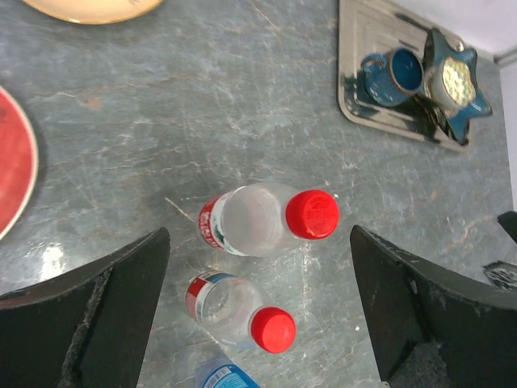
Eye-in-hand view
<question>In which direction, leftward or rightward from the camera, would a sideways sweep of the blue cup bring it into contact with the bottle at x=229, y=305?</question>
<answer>leftward</answer>
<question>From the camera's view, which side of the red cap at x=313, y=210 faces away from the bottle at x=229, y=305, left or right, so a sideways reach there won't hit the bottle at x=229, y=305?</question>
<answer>right</answer>
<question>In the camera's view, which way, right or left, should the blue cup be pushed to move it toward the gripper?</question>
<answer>left</answer>
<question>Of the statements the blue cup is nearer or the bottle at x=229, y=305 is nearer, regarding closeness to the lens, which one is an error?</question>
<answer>the blue cup is nearer</answer>
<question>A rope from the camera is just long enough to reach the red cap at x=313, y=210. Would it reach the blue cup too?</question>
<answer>no</answer>
